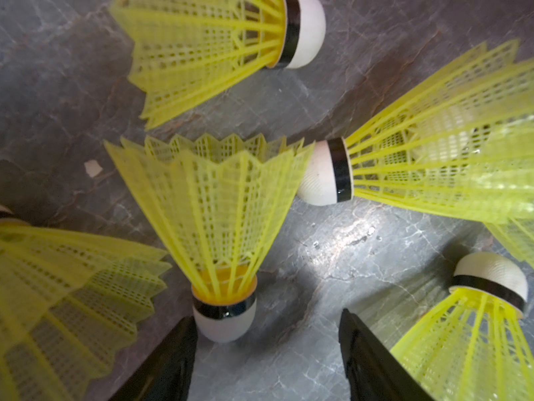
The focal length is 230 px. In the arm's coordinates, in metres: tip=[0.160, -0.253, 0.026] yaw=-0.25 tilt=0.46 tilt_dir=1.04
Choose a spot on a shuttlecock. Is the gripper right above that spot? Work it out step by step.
Shuttlecock: at (52, 293)
Where the gripper would land: (264, 305)
Gap right in the picture ≈ -0.058 m
Gap up in the picture ≈ 0.031 m
Picture right, in the arm's axes = (cos(yaw), sin(yaw)) = (cos(-0.25), sin(-0.25)) = (0.969, -0.247)
Picture up, in the arm's axes = (-sin(yaw), cos(yaw)) = (0.247, 0.969)
Move = gap right * picture right + gap up * picture up = -0.058 * (0.969, -0.247) + 0.031 * (0.247, 0.969) = (-0.049, 0.044) m
Target = tip + move = (0.160, -0.253) + (-0.049, 0.044) = (0.111, -0.209) m
Length of the move = sqrt((-0.049)^2 + 0.044^2) = 0.066 m
Lined up (within 0.02 m)? 0.066 >= 0.02, so no
